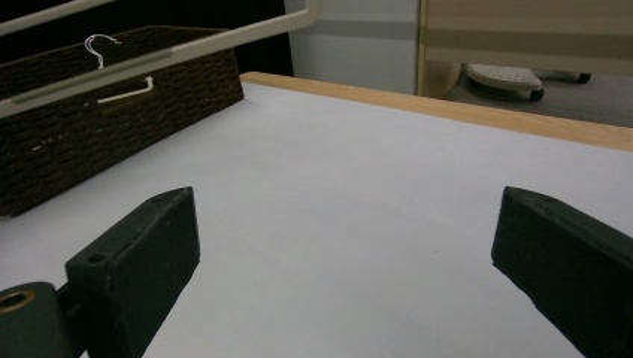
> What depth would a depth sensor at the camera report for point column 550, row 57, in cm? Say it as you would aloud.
one hundred eighteen centimetres
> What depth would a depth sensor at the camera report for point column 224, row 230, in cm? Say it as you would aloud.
thirty-two centimetres
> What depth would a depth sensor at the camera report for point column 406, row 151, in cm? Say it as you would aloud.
thirty-eight centimetres
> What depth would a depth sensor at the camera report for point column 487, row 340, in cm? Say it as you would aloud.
twenty centimetres
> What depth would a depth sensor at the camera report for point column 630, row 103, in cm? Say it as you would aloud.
one hundred fifty centimetres
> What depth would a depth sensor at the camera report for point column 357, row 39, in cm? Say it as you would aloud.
one hundred fifty-five centimetres
